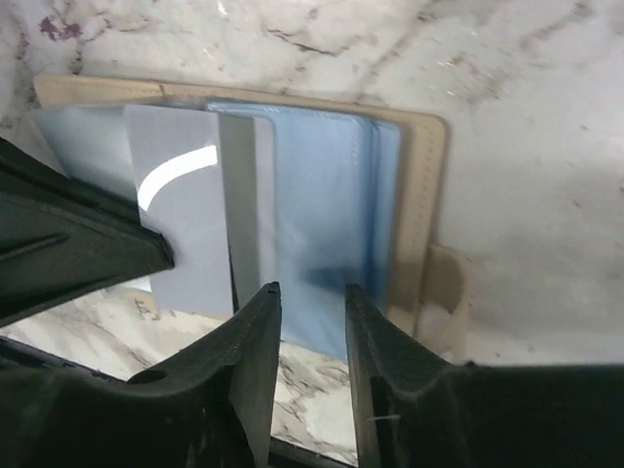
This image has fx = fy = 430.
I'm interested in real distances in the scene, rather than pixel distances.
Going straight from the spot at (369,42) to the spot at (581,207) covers 7.4 centimetres.
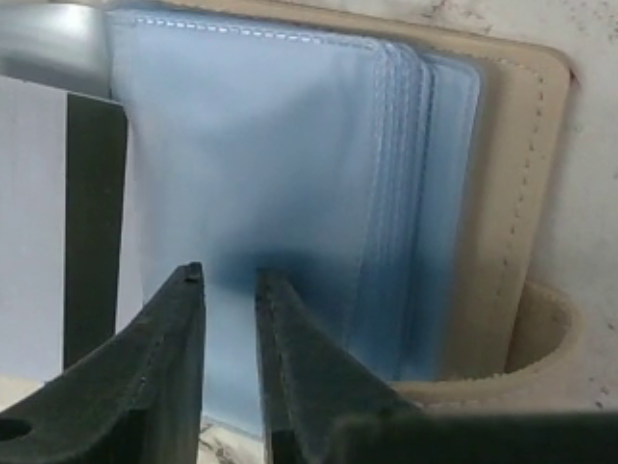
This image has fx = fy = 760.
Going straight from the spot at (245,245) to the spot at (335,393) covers 6.7 centimetres.
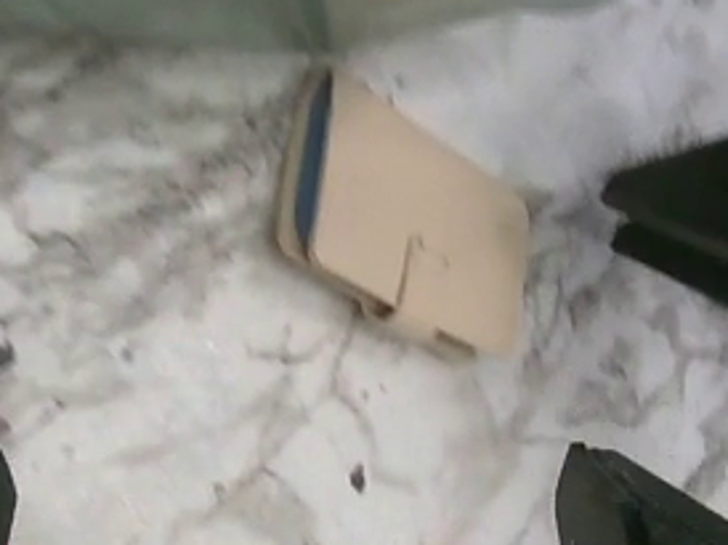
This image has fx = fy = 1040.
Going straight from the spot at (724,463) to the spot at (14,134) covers 40.6 centimetres.
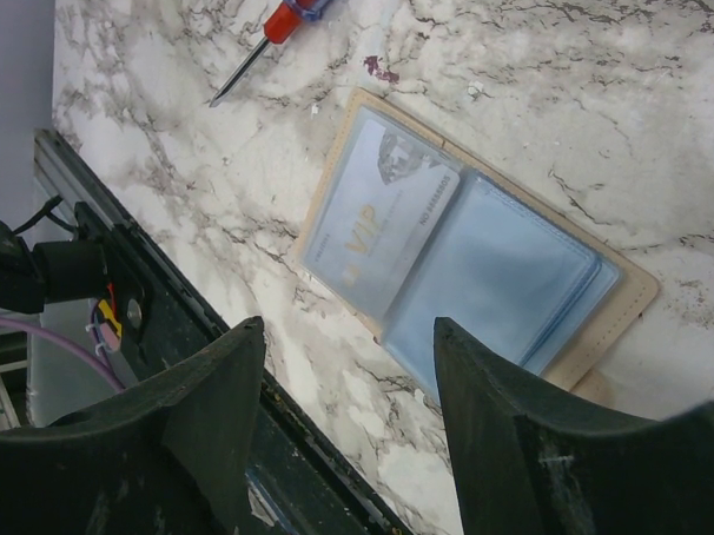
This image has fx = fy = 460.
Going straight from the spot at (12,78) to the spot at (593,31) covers 70.4 centimetres.
